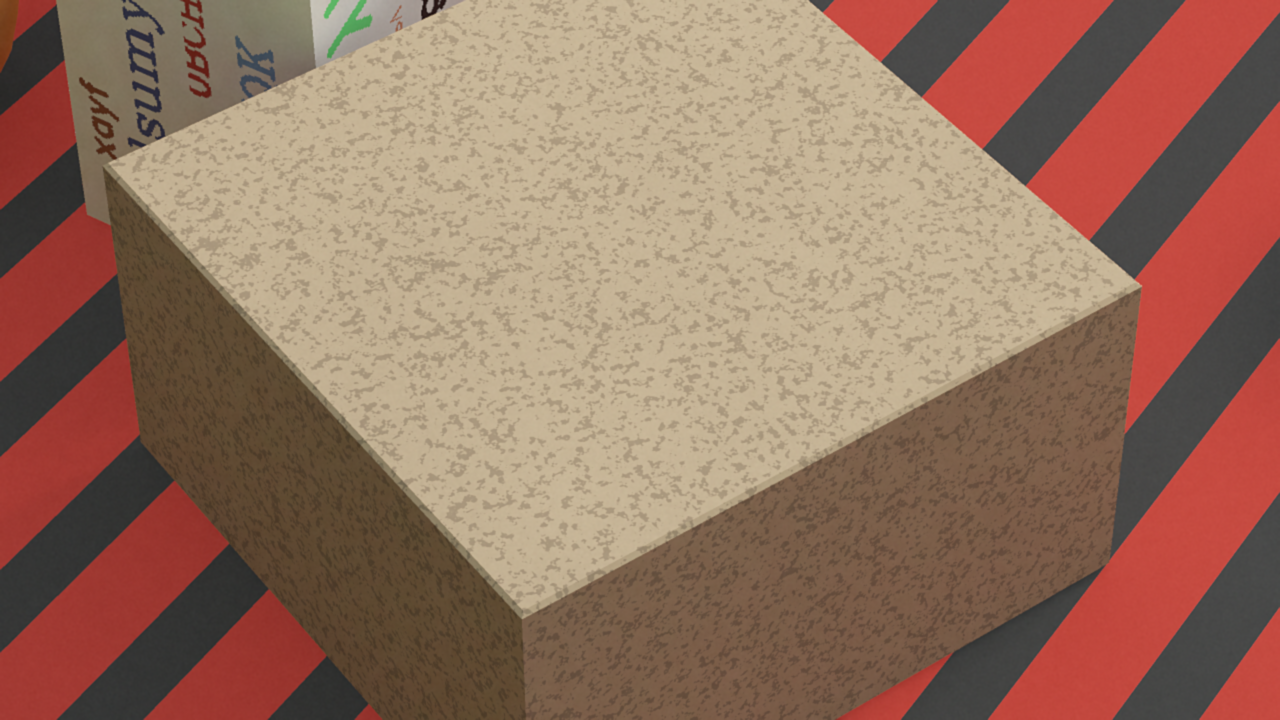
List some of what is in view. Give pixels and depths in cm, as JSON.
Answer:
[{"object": "box", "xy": [623, 363], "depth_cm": 65.0}]

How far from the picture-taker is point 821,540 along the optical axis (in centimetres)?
65.0

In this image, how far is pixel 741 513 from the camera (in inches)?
24.85

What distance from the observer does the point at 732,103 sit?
696 millimetres

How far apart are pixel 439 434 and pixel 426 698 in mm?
52

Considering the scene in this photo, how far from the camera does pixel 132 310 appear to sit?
2.320 feet

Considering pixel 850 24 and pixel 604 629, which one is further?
pixel 850 24

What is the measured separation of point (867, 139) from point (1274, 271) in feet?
0.387

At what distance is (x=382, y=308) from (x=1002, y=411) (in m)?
0.106

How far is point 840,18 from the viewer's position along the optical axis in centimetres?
82.4

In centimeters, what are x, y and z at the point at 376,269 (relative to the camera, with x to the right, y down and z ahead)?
(-4.5, -1.5, 66.7)

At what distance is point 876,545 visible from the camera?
0.662 m

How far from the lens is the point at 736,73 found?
0.702 meters

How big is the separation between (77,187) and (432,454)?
17.9cm

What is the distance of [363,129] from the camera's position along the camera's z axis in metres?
0.692

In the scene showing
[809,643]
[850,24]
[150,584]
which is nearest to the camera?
[809,643]

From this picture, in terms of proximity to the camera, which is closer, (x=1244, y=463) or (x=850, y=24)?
(x=1244, y=463)

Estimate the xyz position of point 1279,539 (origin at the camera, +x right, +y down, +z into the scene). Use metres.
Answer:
(0.118, 0.033, 0.718)
